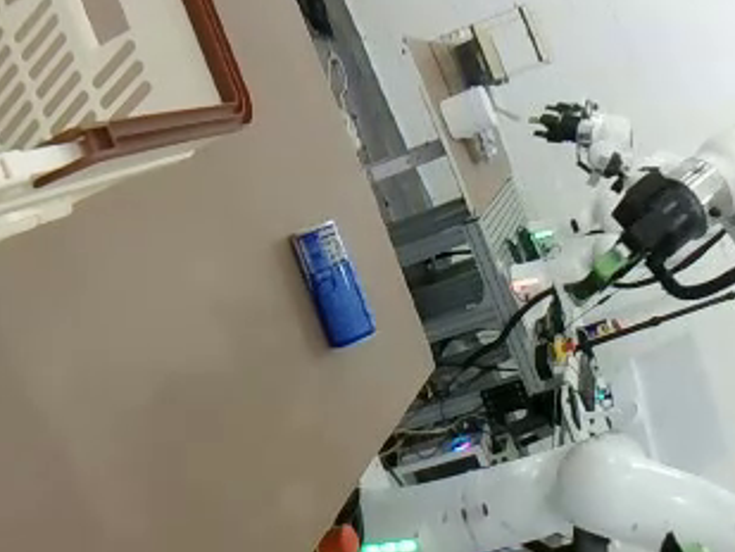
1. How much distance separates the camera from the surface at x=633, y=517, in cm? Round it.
98 cm
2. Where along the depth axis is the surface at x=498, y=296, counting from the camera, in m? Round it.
2.64 m
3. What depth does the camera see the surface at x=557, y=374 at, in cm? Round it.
295 cm
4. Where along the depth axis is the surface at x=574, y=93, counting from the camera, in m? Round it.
4.27 m
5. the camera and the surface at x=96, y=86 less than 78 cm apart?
yes
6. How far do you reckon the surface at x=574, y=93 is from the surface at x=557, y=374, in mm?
1882 mm
